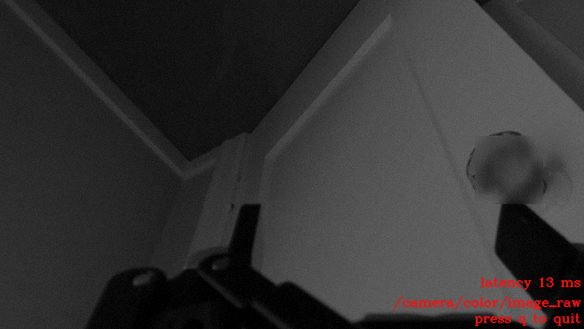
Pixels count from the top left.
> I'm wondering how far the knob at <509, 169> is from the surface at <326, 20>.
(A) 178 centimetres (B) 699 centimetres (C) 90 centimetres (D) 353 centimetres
C
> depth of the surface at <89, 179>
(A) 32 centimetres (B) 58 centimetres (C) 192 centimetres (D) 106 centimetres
D
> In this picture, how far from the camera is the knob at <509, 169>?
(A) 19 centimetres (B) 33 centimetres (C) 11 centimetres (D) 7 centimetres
B
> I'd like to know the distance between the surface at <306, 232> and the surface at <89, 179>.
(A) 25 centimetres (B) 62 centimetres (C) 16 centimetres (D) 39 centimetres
B
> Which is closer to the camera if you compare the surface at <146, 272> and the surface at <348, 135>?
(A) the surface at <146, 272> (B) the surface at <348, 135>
A
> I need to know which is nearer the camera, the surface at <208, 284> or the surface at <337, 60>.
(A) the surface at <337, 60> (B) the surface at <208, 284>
B
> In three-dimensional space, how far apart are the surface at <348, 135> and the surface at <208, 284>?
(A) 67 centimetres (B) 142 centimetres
A
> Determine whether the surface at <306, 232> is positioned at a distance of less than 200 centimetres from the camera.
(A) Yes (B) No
A
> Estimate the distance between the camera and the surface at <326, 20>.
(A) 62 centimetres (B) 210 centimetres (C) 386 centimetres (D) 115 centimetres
D
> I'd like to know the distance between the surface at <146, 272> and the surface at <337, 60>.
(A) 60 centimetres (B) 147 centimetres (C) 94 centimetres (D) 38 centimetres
C
